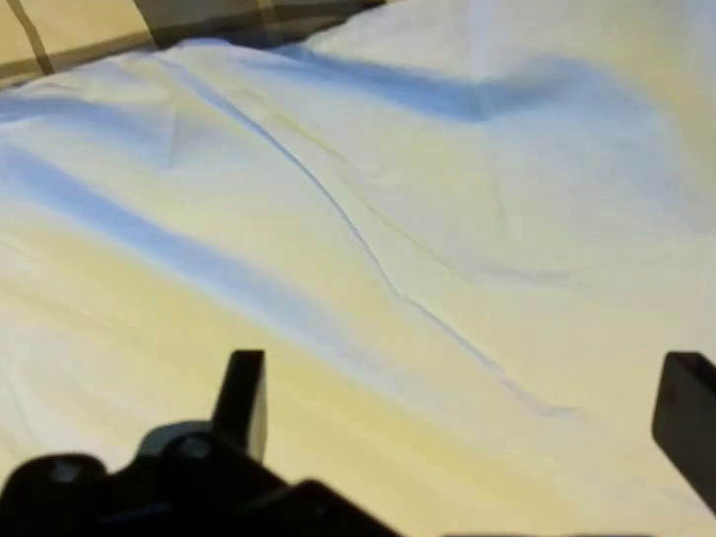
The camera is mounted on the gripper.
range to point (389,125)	39.7 cm
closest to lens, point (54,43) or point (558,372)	Point (558,372)
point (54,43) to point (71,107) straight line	7.7 cm
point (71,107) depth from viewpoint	43.5 cm
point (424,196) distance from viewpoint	38.2 cm
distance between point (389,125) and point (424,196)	4.6 cm
